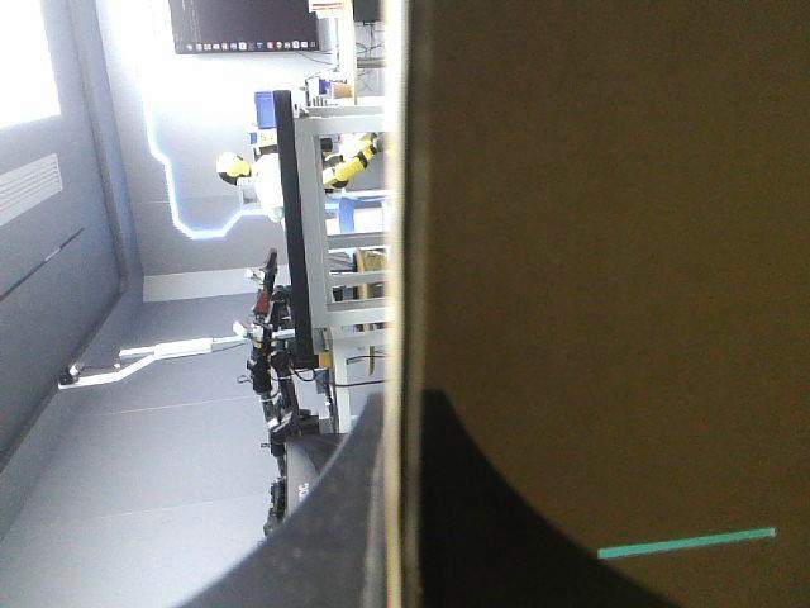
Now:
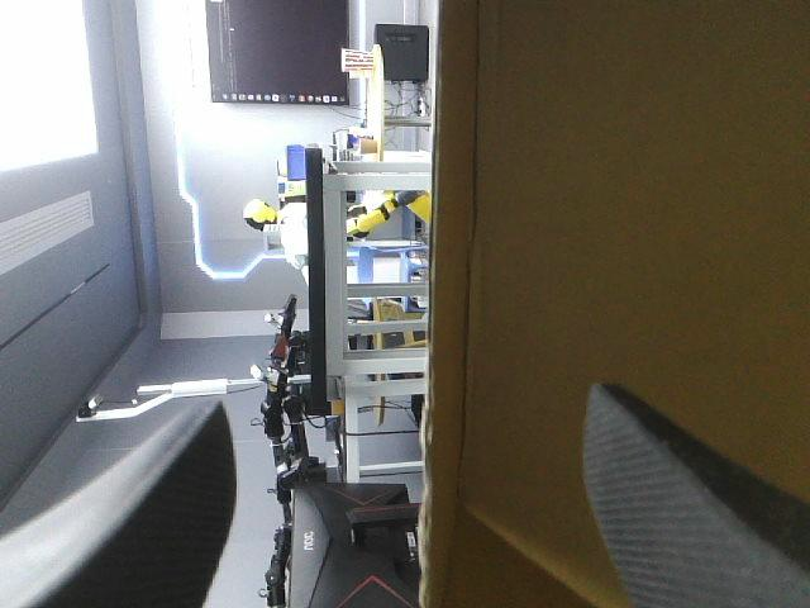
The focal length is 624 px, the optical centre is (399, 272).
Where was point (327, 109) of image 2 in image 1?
[297, 55]
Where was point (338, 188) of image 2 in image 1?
[310, 133]
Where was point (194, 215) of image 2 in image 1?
[167, 174]
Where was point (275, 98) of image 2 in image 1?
[242, 46]
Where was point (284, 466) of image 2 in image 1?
[275, 421]
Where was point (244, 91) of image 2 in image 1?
[209, 41]
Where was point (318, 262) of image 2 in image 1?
[294, 213]
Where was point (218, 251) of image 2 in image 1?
[195, 210]
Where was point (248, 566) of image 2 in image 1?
[247, 521]
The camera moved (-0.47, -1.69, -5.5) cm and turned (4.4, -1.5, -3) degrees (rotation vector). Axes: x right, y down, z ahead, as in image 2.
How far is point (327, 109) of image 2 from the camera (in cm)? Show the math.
In image 1: (297, 55)
Lens distortion: small
Without the rotation = (297, 55) rotated by (-4.4, 1.5, 3) degrees = (326, 104)
Shift in y = 104 - 109 = -5 px, too small to triangulate
Depth ≈ 555.4 cm
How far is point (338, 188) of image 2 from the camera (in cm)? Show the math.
In image 1: (310, 133)
Lens distortion: small
Without the rotation = (310, 133) rotated by (-4.4, 1.5, 3) degrees = (334, 179)
Shift in y = 179 - 188 = -9 px, too small to triangulate
Depth ≈ 172.6 cm
